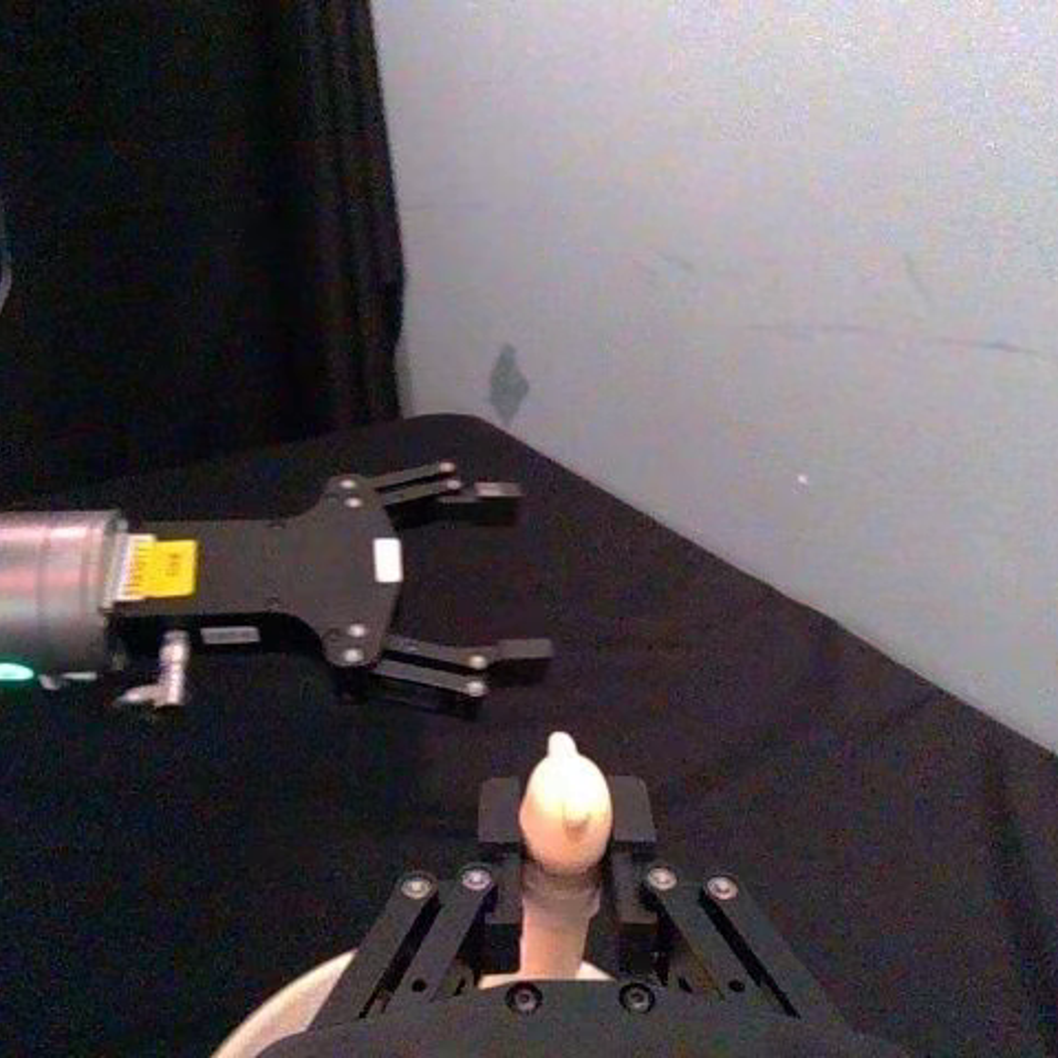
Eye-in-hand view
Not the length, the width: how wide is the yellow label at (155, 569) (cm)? approximately 2.4 centimeters
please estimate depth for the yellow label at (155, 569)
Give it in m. approximately 0.297 meters
